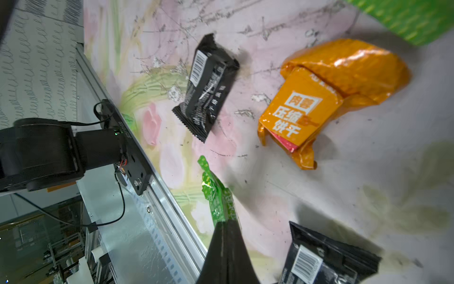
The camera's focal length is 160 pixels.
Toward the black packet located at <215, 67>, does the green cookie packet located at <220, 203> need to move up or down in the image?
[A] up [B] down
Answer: A
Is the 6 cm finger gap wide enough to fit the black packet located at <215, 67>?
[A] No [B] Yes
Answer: B
